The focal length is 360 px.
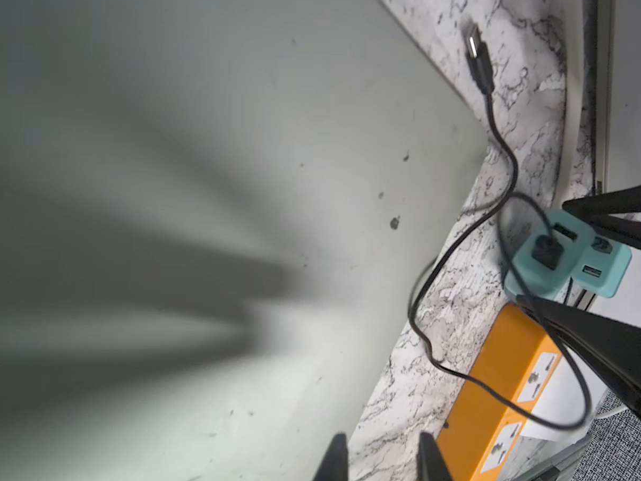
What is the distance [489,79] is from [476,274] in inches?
3.62

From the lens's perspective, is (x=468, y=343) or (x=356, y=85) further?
(x=468, y=343)

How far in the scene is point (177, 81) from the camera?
0.07 metres

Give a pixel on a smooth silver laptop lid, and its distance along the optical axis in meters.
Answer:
[130,145], 0.075 meters

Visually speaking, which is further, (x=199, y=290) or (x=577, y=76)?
(x=577, y=76)

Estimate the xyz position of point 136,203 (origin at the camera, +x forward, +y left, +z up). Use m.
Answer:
(0.079, 0.036, 0.007)

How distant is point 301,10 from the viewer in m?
0.08

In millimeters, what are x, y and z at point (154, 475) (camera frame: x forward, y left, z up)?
(102, 43, -59)

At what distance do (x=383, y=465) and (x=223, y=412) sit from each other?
13.4 cm

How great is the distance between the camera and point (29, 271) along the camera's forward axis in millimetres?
74

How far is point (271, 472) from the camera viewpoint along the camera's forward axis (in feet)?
0.41

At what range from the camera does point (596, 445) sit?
1.975 feet

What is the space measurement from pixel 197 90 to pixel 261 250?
3.7 centimetres

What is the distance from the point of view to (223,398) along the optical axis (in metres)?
0.10

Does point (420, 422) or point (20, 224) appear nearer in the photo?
point (20, 224)

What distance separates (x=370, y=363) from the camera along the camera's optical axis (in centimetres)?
13.6

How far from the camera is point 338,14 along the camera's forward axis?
8.5 centimetres

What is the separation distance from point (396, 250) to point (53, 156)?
90mm
